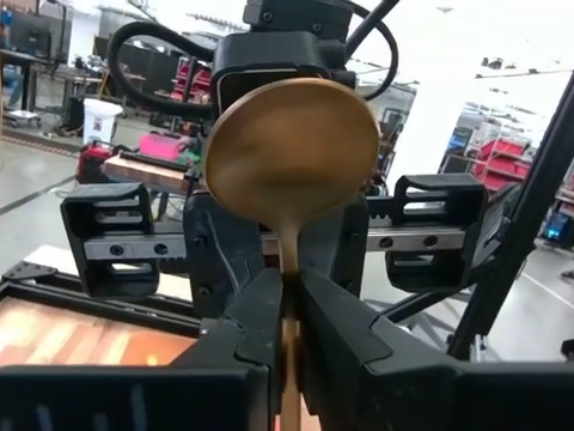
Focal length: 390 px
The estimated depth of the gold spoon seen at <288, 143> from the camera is 0.09 m.
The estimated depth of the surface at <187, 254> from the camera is 0.16 m.
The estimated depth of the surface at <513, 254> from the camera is 0.60 m.
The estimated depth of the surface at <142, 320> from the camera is 0.59 m.
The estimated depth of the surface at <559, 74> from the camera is 4.69 m.
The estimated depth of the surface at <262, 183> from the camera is 0.09 m.
